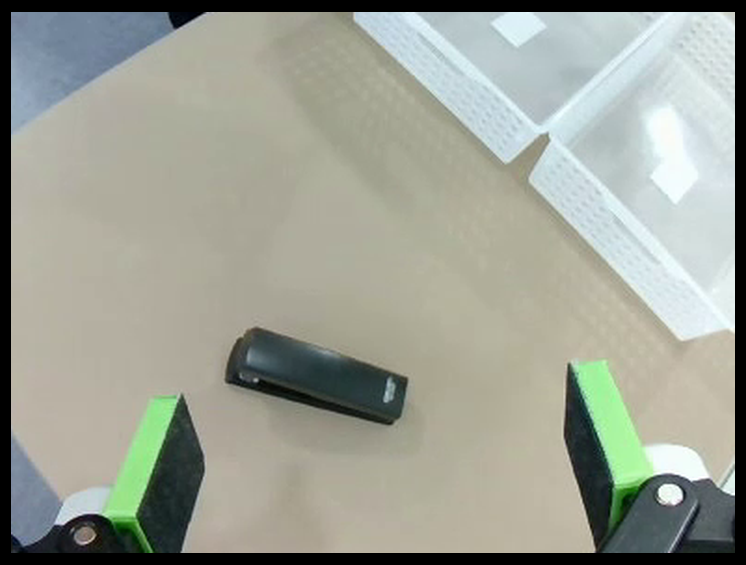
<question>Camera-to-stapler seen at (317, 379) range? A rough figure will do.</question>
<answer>Looks like 41 cm.</answer>
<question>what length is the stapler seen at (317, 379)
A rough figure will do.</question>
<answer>Estimated 12 cm.</answer>
